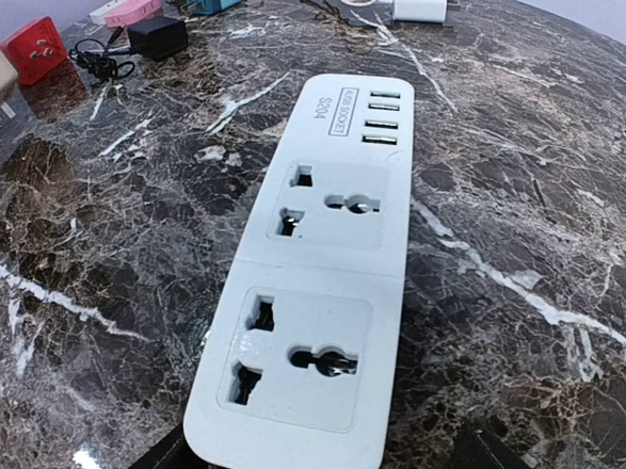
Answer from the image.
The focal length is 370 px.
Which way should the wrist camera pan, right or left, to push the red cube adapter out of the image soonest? right
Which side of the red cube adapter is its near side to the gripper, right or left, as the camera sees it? right
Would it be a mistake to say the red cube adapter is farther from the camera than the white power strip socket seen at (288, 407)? no
